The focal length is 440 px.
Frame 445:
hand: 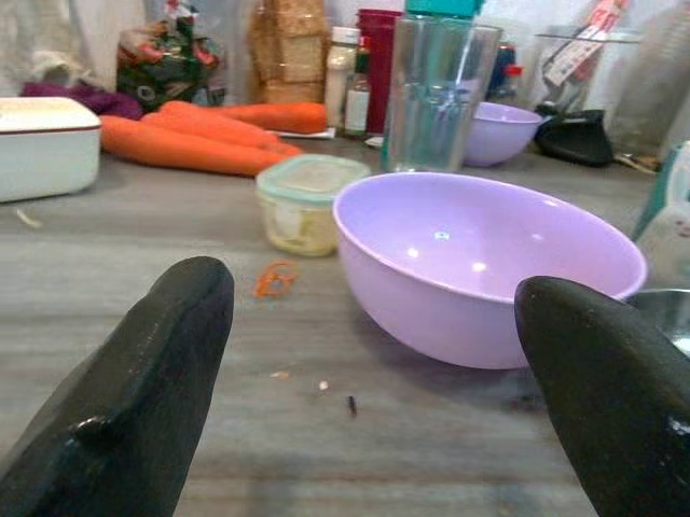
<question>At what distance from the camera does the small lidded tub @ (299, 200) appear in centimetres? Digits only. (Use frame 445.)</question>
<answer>28.3</answer>
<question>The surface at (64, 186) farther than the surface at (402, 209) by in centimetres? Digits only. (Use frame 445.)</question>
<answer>8.2</answer>
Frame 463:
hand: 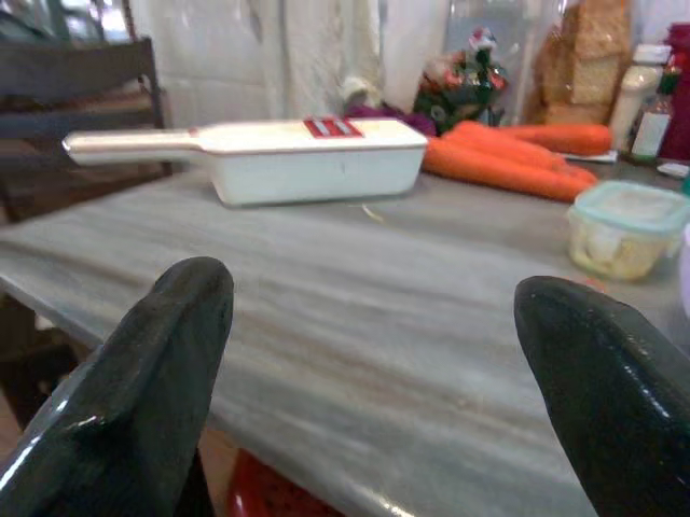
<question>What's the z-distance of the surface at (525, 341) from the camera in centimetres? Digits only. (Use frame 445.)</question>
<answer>9.8</answer>
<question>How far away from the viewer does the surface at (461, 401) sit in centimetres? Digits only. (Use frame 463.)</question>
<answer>20.1</answer>
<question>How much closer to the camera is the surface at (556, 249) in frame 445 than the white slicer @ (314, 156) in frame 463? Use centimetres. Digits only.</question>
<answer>16.2</answer>
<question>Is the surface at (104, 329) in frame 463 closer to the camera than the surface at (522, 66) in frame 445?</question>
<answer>Yes</answer>
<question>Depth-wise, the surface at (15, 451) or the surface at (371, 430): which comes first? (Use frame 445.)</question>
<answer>surface at (15, 451)</answer>
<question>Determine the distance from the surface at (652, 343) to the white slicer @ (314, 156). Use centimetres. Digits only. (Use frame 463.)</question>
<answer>36.3</answer>
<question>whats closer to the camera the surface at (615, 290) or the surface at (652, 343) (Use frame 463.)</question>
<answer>surface at (652, 343)</answer>
